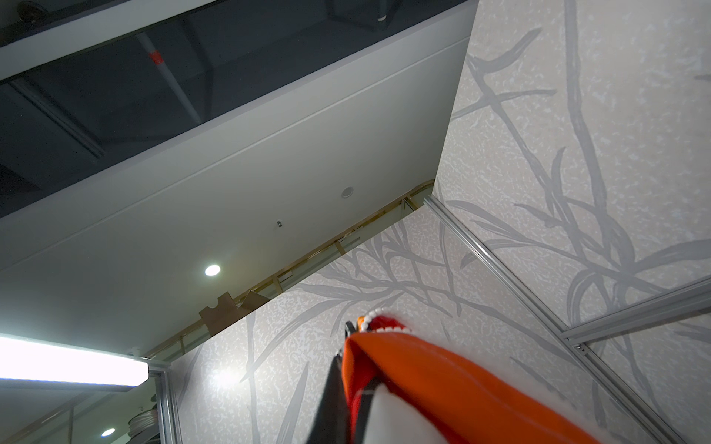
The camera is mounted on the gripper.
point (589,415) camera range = 59.8 cm.
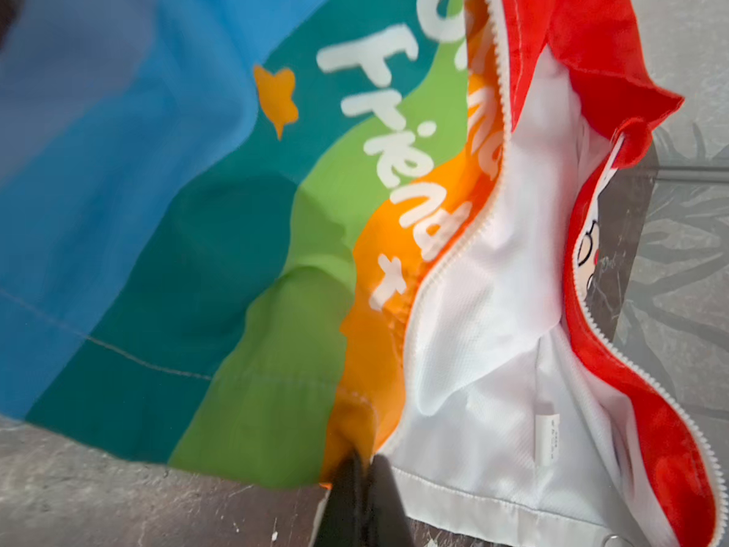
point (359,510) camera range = 7.8 cm.
